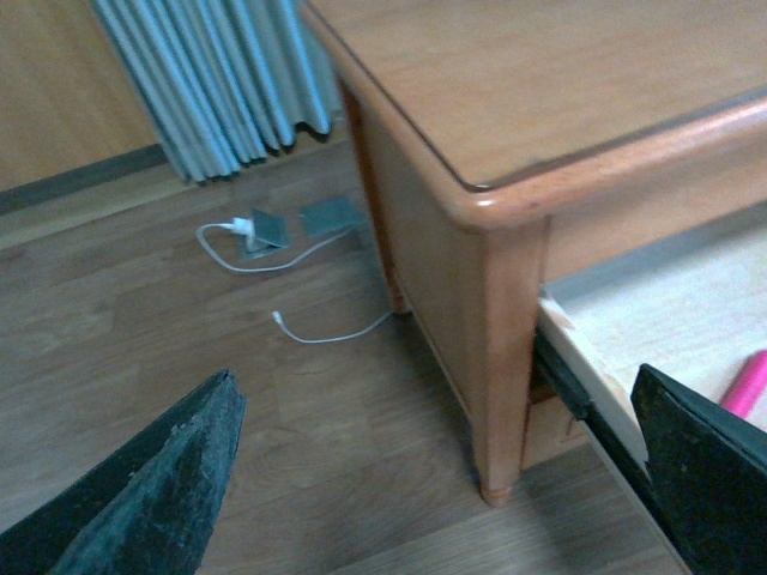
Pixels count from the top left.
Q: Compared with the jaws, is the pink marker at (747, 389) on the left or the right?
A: Right
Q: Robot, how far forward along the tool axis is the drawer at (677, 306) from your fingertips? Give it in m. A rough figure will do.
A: 0.27 m
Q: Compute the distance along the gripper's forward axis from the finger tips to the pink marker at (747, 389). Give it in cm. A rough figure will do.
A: 18 cm
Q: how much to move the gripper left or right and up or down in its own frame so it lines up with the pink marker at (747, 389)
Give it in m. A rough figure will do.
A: 0.25 m to the right and 0.16 m down
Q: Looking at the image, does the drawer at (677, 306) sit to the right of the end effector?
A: Yes
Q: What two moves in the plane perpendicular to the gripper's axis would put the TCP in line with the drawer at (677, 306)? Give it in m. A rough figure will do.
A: 0.24 m to the right and 0.14 m down
